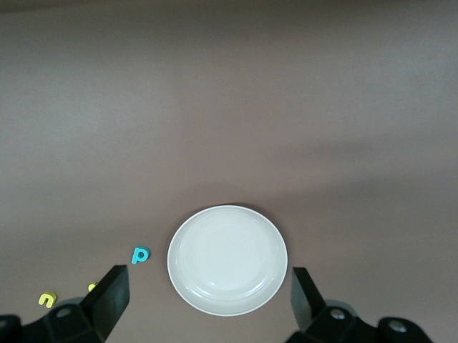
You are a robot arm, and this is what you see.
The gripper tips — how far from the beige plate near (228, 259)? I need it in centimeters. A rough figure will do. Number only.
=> 32
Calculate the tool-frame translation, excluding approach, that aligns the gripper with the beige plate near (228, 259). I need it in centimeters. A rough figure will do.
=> 1 to the right / 12 down
